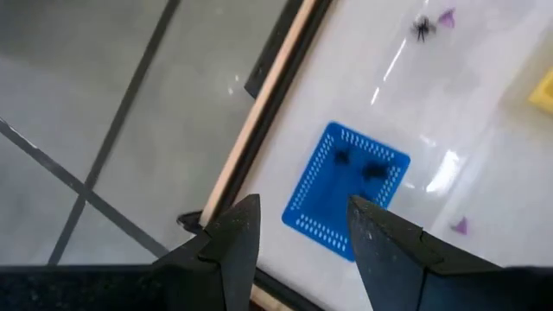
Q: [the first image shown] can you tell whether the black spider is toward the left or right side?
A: right
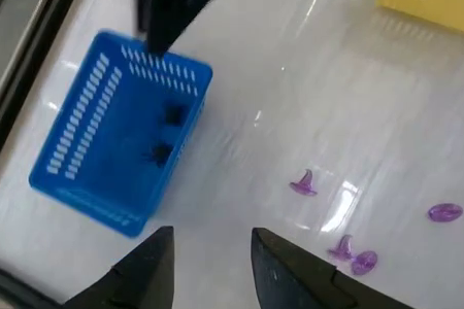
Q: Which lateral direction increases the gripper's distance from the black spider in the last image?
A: right
